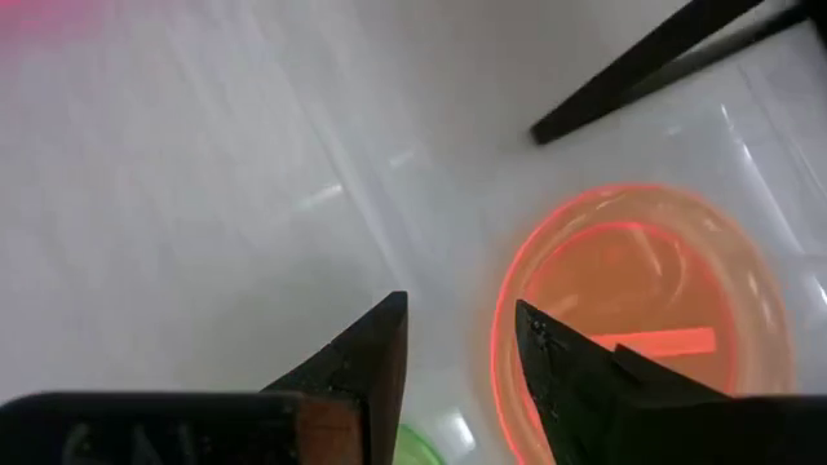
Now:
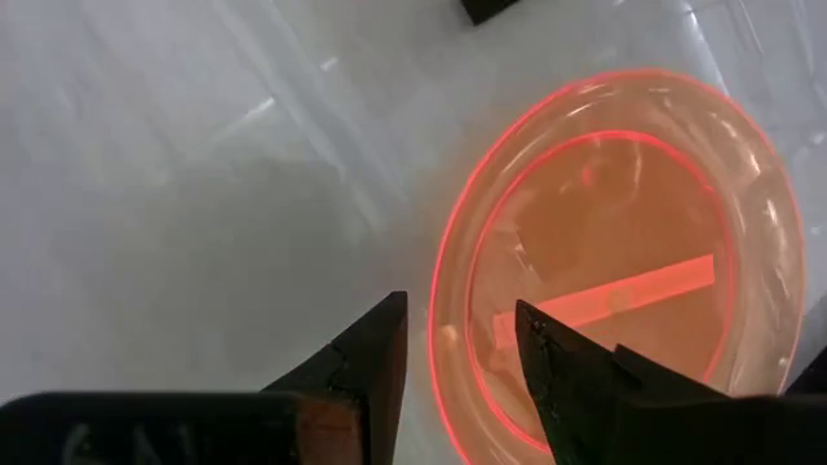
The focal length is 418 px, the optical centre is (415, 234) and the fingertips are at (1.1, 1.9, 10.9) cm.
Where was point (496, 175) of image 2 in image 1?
[543, 247]
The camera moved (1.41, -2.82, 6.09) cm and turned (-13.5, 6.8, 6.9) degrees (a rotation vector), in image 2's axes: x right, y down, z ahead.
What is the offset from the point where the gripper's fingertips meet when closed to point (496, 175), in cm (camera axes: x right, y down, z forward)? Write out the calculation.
Match in image 1: (543, 247)
Lens distortion: small
Corrected for the turn = (543, 247) rotated by (13.5, -6.8, -6.9) degrees = (487, 136)
Disparity in y = 136 - 175 = -39 px
Pixels from centre = 136 - 234 = -98 px
Depth = (focal length × move down - pixels from centre × move ahead) / disparity = (418 × (-2.82) - (-98) × 6.09) / (-39) = (-1178.76 - (-596.82)) / (-39) = -581.94 / (-39) = 14.9 cm
Right of the camera = (x - centre x) × depth / focal length = (496 - 415) × 14.9 / 418 = 2.9 cm
Down from the camera = (y - centre y) × depth / focal length = (175 - 234) × 14.9 / 418 = -2.1 cm
From the fingertips = (right, down, depth) - fingertips = (2.9, -2.1, 14.9) - (1.1, 1.9, 10.9) = (1.8, -4.0, 4.0) cm
If I closed now, would that point be between the fingertips? no
